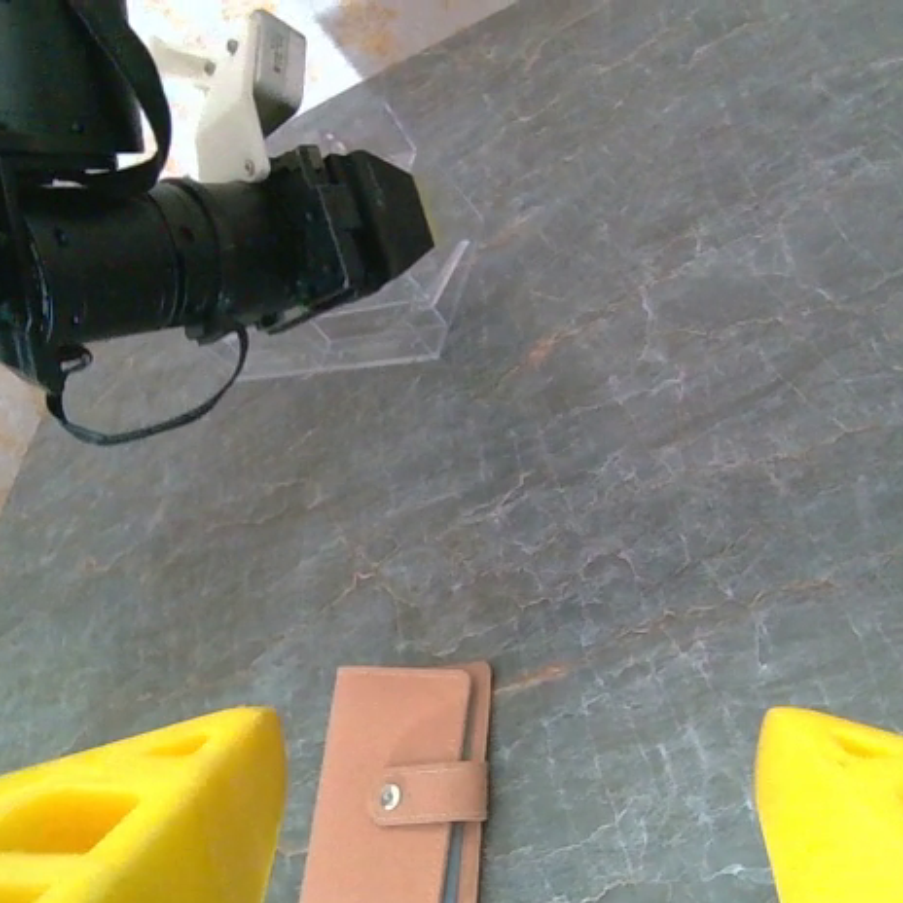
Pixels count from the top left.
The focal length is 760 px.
distance left right from fingers to the card holder at pixel column 397, row 798? Measure in millimetres. left 48mm
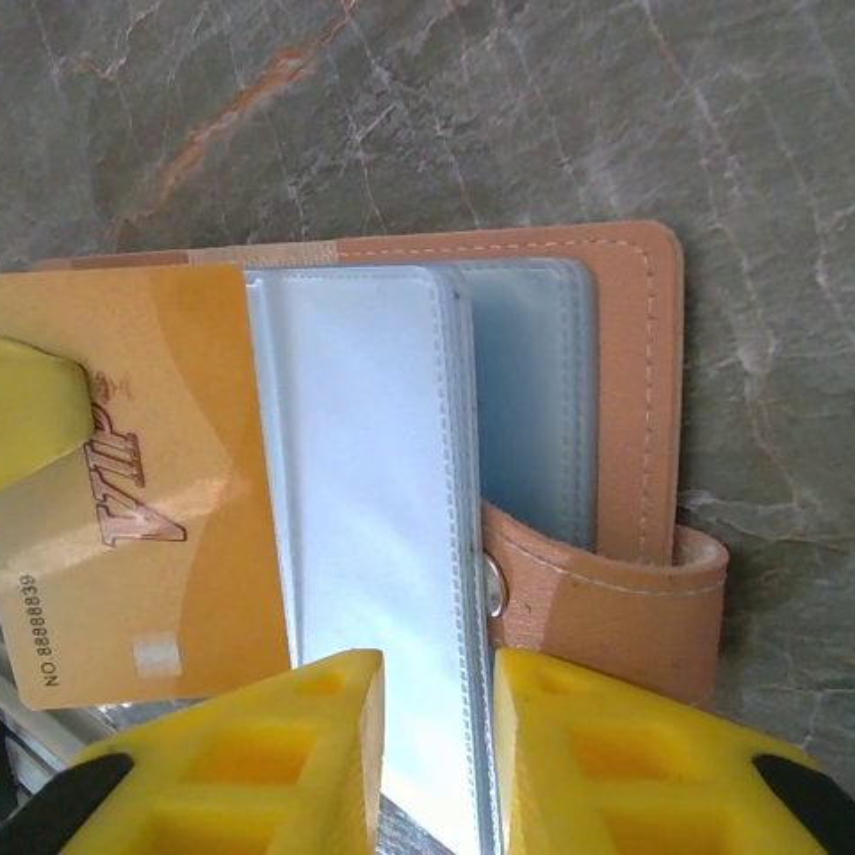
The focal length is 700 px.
distance left right from fingers to the gold VIP card at pixel column 129, row 481? Measure in millimetres. left 56mm
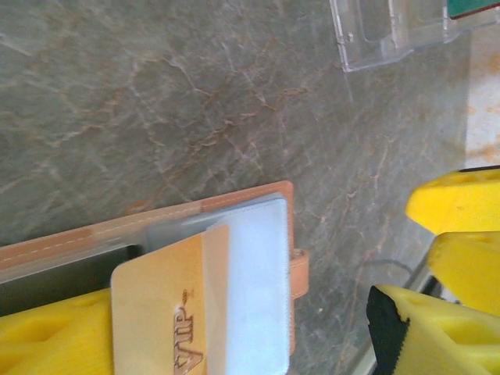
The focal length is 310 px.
distance left right from fingers to the gold VIP card at pixel column 168, row 312? Measure in millimetres. left 26mm
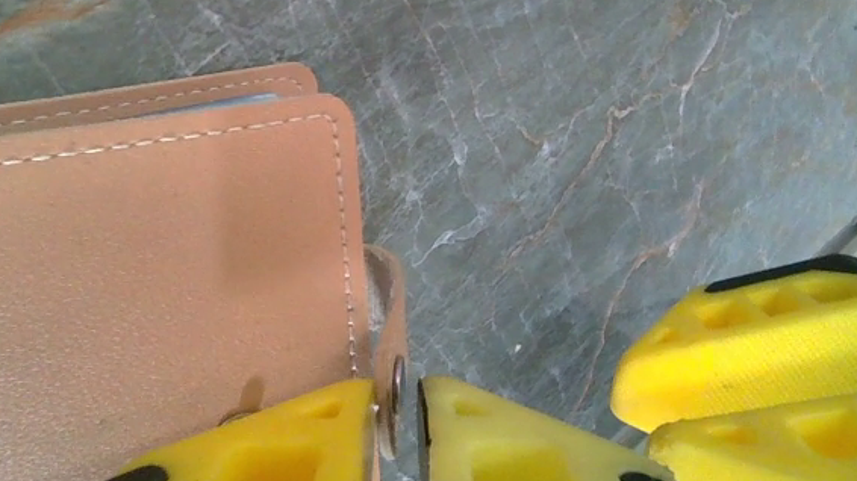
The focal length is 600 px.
distance left right from fingers to the tan stitched leather card holder at pixel column 126, row 279? Measure in millimetres. left 37mm
